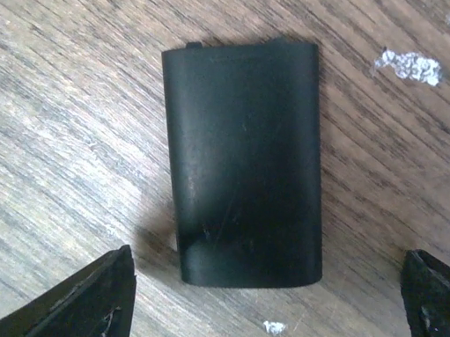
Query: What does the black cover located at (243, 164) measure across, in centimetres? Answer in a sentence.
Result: To fit around the black cover located at (243, 164), the fingers should spread 3.9 centimetres.
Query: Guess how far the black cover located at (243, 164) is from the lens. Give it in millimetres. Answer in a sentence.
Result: The depth of the black cover located at (243, 164) is 86 millimetres.
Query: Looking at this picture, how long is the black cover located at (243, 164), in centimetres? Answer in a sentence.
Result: Taking its longest dimension, the black cover located at (243, 164) measures about 6.1 centimetres.
